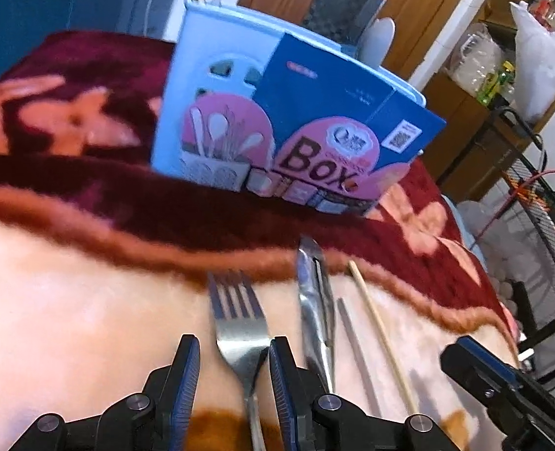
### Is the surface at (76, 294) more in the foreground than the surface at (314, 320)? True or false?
True.

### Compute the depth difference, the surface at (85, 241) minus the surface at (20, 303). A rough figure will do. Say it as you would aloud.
Three centimetres.

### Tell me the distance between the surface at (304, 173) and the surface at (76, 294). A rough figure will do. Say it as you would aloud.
Fifteen centimetres.

